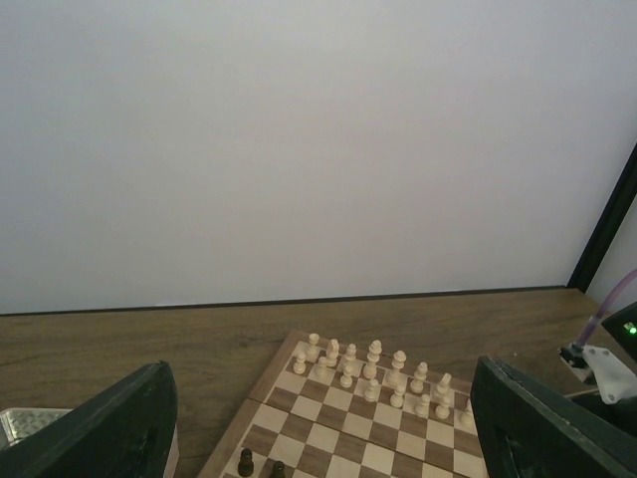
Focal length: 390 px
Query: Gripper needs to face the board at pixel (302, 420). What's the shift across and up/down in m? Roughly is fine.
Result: left 0.02 metres and down 0.29 metres
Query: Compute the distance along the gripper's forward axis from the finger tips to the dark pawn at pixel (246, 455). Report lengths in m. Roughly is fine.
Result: 0.18 metres
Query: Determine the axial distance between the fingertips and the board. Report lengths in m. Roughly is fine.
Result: 0.24 metres
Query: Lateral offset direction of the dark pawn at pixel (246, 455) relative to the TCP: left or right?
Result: left
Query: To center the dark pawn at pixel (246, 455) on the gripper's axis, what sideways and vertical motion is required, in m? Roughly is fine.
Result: left 0.07 metres and down 0.26 metres
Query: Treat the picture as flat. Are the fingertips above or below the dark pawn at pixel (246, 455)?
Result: above
